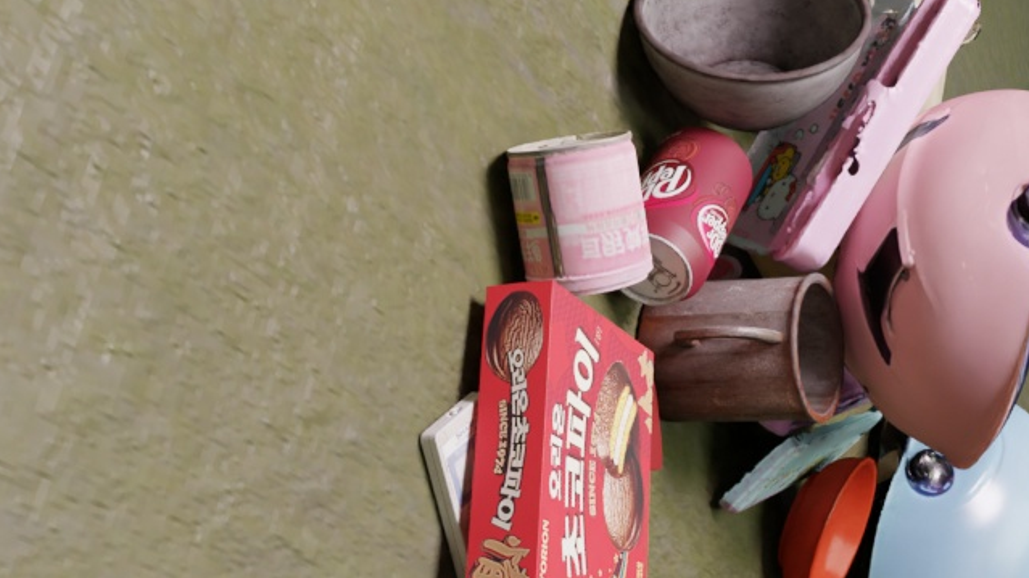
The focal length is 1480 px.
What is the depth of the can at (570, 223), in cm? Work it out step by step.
Opposite edges: (571, 135), (595, 294)
Actual size ≈ 8.3 cm
Size in pixels = √((595 − 571)² + (294 − 135)²) = 161 px
Depth = focal length × actual size / size in pixels = 1480 × 8.3 / 161 = 76.3 cm
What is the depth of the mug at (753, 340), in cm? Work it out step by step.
Opposite edges: (637, 337), (843, 337)
Actual size ≈ 12.4 cm
Size in pixels = 843 − 637 = 206 px
Depth = focal length × actual size / size in pixels = 1480 × 12.4 / 206 = 89.1 cm
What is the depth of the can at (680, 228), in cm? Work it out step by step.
Opposite edges: (720, 132), (638, 302)
Actual size ≈ 11.3 cm
Size in pixels = √((720 − 638)² + (302 − 132)²) = 189 px
Depth = focal length × actual size / size in pixels = 1480 × 11.3 / 189 = 88.5 cm
